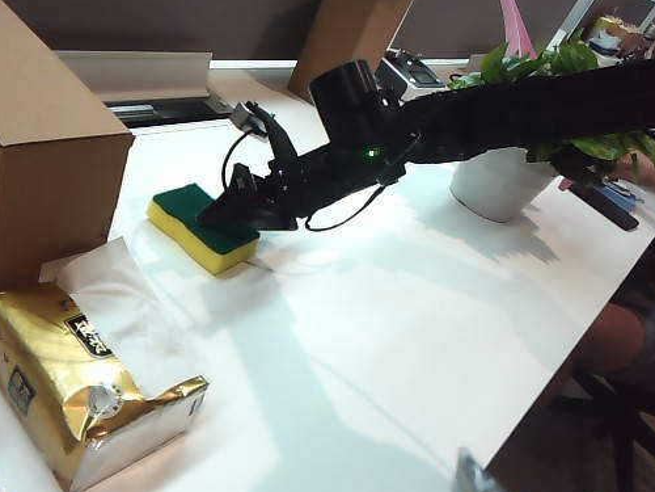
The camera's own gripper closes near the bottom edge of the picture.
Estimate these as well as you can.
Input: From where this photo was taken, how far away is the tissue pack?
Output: 368mm.
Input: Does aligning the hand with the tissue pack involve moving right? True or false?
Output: False.
